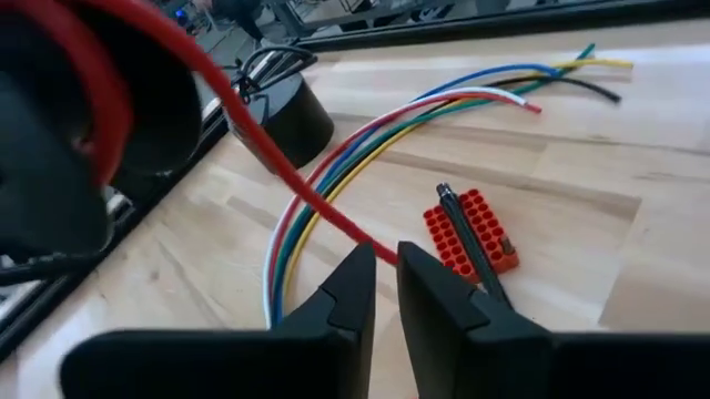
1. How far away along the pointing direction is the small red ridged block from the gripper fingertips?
About 4.1 inches
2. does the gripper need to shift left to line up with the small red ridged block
No
